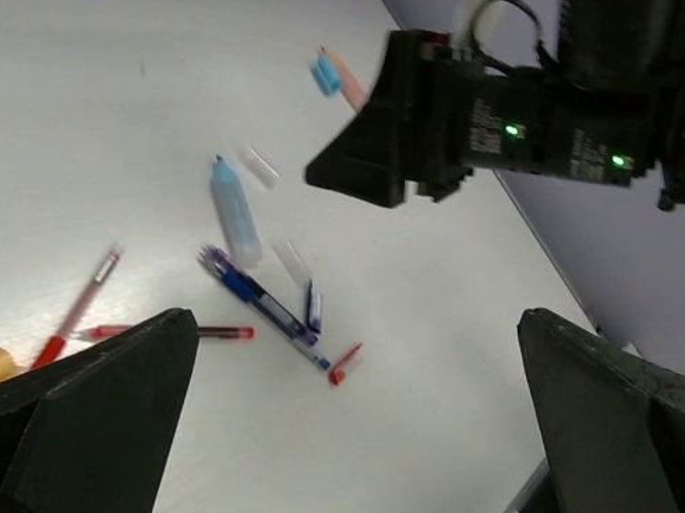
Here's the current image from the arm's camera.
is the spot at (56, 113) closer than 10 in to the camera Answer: No.
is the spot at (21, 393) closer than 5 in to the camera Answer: Yes.
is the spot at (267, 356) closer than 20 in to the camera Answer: Yes.
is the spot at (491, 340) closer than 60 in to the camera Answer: Yes.
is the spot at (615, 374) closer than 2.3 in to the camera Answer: No.
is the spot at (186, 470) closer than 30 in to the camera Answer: Yes.
